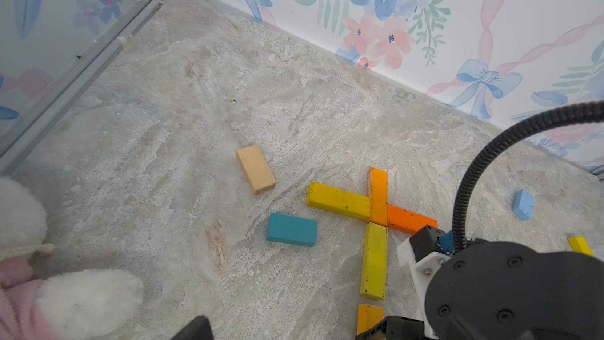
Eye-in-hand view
**After applying np.flipud to the image, which would appear higher, the yellow bar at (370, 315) or the teal block at (292, 230)? Answer in JSON.**
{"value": "the yellow bar"}

**Would a sideways shift to the camera's right take the gripper toward or away from the teal block at (292, 230)? Answer in JSON.**
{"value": "away from"}

**In a top-to-bottom list of what's in the photo, would the yellow bar be placed ahead of the yellow block at (333, 199)? Answer in JSON.**
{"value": "no"}

